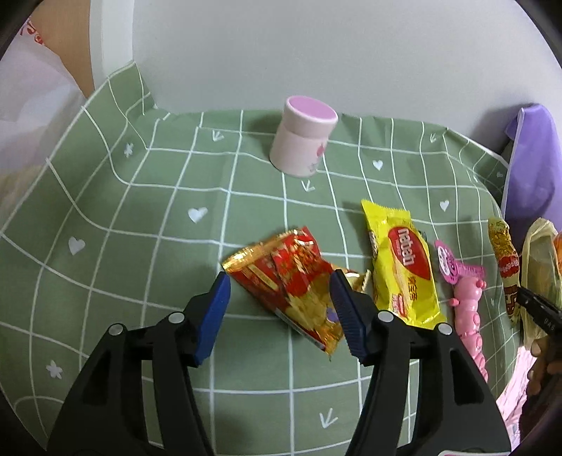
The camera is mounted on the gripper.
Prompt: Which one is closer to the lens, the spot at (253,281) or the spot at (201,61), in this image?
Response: the spot at (253,281)

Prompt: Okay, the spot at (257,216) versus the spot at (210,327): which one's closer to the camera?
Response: the spot at (210,327)

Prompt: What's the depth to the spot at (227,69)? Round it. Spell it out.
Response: eighteen centimetres

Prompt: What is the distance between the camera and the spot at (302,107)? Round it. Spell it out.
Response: sixteen centimetres

